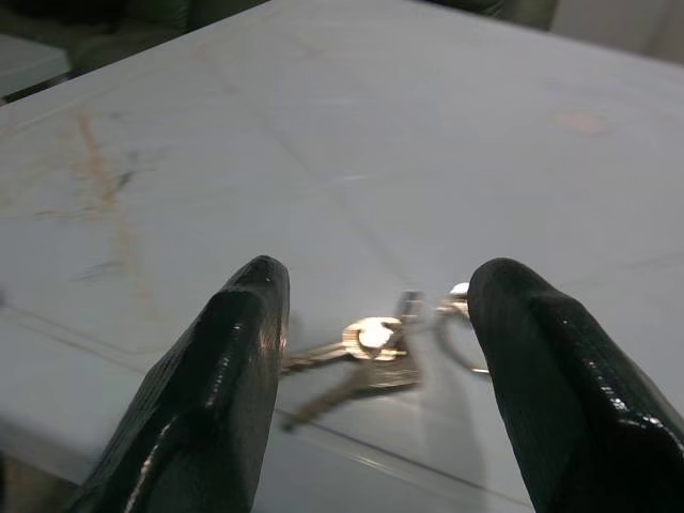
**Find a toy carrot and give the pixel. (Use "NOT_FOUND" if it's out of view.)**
NOT_FOUND

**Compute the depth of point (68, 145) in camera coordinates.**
24.5cm

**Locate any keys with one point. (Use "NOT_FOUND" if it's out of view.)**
(373, 353)

